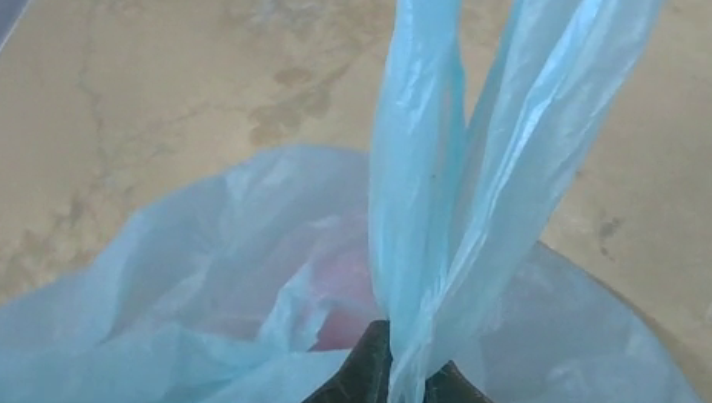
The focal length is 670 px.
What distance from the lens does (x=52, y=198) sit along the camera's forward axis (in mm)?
489

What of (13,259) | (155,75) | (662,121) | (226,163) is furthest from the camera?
(13,259)

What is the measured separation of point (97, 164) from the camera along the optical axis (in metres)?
0.471

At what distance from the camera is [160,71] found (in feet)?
1.501

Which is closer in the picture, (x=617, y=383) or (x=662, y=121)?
(x=617, y=383)

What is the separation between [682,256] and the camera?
0.864ft

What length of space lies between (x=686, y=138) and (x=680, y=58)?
1.44 inches

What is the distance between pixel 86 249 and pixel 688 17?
1.259 feet

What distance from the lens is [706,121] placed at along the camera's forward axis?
26.9 cm

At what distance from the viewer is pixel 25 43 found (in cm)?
55.2

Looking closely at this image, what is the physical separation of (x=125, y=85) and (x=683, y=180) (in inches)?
14.39

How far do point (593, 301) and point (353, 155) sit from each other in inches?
5.09

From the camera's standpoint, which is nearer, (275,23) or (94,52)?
(275,23)

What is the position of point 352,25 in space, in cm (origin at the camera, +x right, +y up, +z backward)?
(-0.1, 9.9, -38.1)

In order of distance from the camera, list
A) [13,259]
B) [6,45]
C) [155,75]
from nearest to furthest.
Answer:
[155,75] → [13,259] → [6,45]

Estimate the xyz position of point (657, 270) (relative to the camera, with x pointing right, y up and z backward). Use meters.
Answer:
(0.126, -0.029, -0.267)

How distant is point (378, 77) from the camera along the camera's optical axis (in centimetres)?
36.1

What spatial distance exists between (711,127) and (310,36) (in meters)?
0.225

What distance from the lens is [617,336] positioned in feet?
0.857

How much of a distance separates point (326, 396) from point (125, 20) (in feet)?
1.481

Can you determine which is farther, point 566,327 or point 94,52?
point 94,52

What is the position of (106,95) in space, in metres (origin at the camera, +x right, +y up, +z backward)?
(-0.172, 0.073, -0.482)

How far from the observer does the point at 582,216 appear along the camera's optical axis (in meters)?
0.289
